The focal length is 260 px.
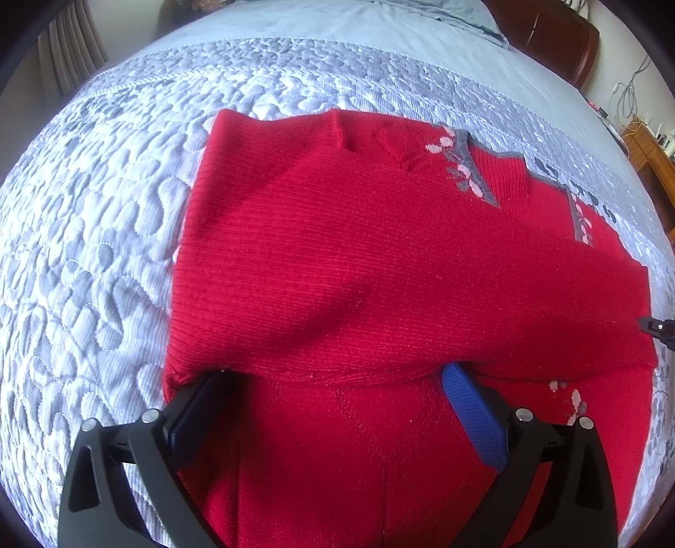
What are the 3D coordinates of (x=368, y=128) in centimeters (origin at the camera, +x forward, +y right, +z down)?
(15.6, 2.2, -11.0)

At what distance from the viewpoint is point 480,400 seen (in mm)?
74

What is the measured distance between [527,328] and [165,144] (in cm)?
24.7

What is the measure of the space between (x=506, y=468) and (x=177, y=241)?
0.157m

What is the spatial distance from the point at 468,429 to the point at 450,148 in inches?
7.45

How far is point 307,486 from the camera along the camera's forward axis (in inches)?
2.95

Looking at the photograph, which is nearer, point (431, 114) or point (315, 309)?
point (315, 309)

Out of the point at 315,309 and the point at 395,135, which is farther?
the point at 395,135

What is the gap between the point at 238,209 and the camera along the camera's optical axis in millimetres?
102

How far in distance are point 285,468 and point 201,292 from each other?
7.3 cm

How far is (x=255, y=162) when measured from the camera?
113 mm

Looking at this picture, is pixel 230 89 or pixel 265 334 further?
pixel 230 89

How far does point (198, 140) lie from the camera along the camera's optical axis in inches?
5.42

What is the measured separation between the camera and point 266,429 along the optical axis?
0.087 m

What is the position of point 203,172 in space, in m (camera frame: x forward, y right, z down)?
(0.104, -0.065, -0.055)

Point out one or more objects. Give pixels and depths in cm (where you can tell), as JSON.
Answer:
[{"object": "brown headboard", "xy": [548, 33]}, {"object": "red knit sweater", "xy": [337, 261], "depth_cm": 9.4}, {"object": "grey-and-white quilted bedspread", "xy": [93, 235]}]

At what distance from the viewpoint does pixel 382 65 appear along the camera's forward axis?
226 mm

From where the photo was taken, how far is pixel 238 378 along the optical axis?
9.6 centimetres
